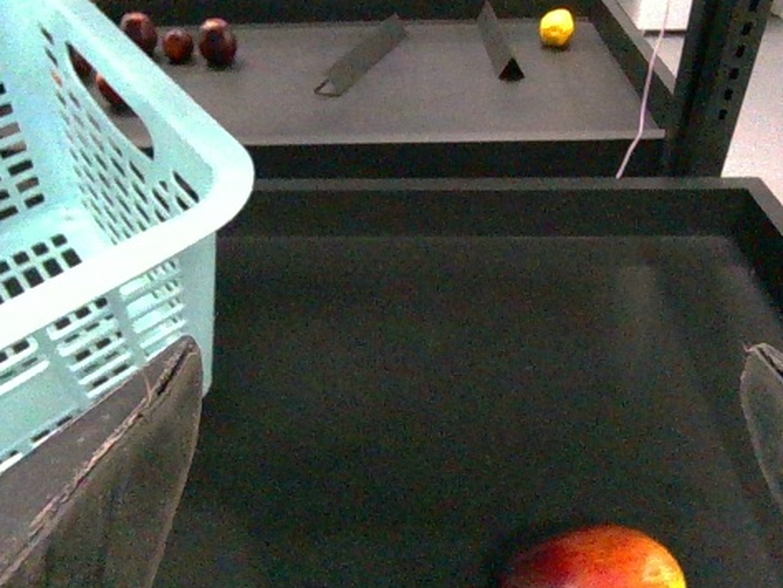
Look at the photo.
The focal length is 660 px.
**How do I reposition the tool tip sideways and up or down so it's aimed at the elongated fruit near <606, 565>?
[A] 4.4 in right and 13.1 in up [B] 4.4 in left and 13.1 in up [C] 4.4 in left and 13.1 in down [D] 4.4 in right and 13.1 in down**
[D] 4.4 in right and 13.1 in down

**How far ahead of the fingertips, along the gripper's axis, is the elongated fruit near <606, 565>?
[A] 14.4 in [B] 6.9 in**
[B] 6.9 in

